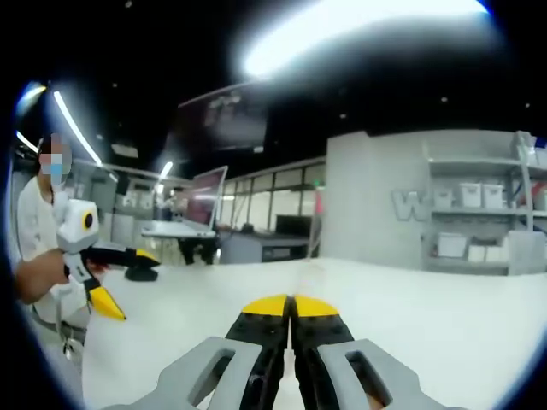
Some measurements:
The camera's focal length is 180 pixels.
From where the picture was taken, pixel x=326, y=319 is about 0.08 m away.
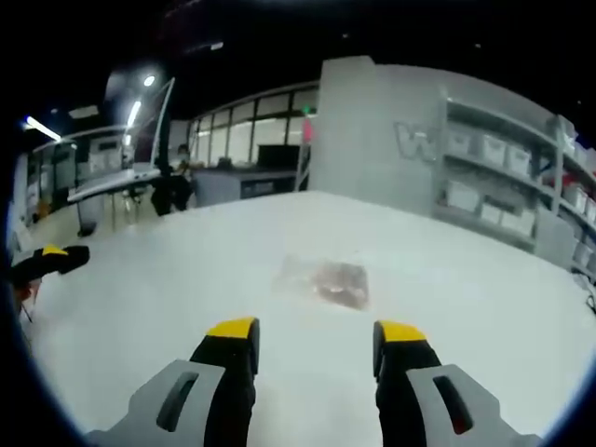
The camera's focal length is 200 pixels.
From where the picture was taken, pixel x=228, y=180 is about 2.05 m away.
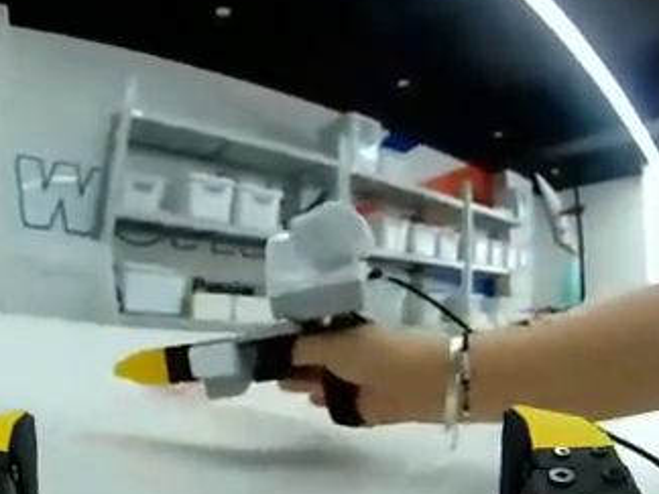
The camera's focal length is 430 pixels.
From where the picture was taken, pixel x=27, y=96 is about 2.22 m away.
